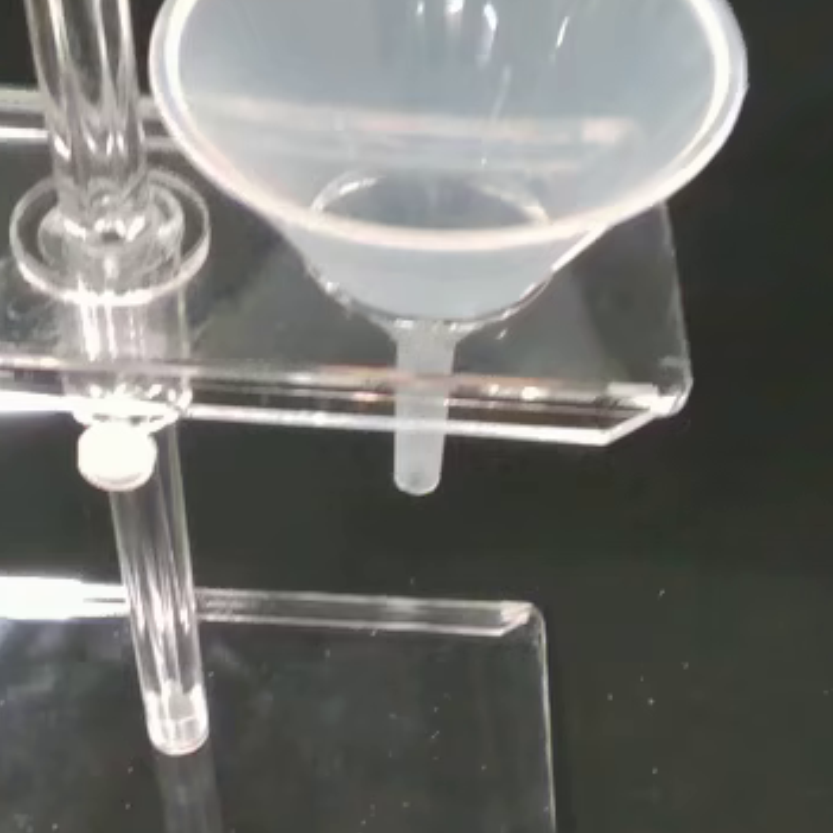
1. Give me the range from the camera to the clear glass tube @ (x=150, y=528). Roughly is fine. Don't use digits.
Thirty-two centimetres
